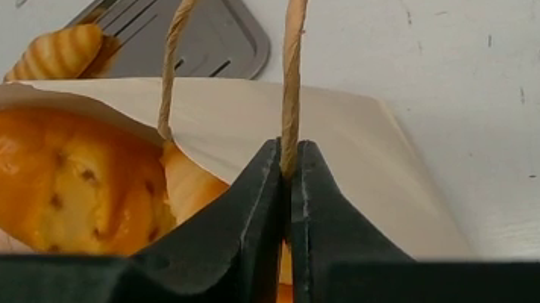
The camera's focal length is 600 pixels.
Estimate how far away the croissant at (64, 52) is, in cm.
70.9
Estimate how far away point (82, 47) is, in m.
0.706
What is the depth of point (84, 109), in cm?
32.2
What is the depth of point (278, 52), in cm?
61.3
